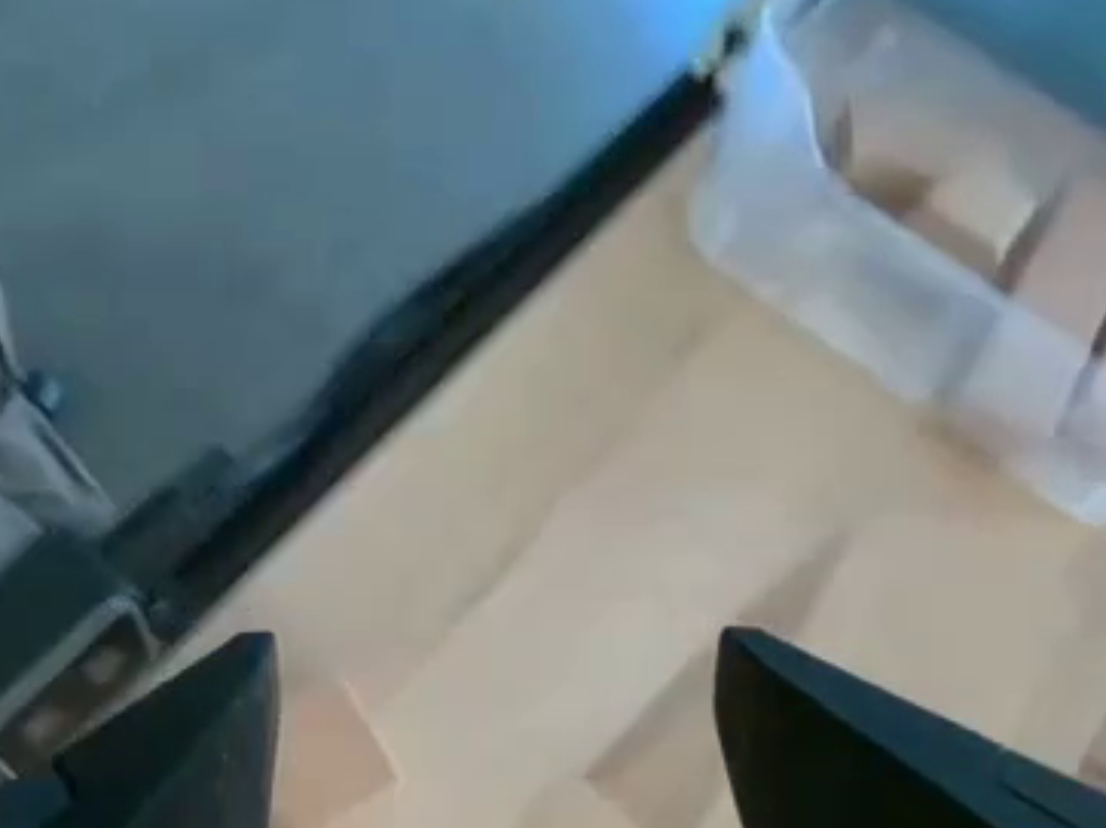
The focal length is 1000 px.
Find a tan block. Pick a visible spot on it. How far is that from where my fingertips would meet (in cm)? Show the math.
Where the fingertips would meet: at (510, 667), depth ≈ 10.9 cm
Tan block: at (976, 212), depth ≈ 31.9 cm
Forward = object depth − fingertip depth = 31.9 − 10.9 = 21.0 cm
Right of the fingertips ≈ 17.1 cm
Down from the fingertips ≈ -11.1 cm
Total distance = √(forward² + right² + down²) = √(21.0² + 17.1² + (-11.1)²) = 29.3 cm
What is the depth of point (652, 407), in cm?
31.1
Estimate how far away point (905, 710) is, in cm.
8.4
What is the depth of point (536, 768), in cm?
25.8
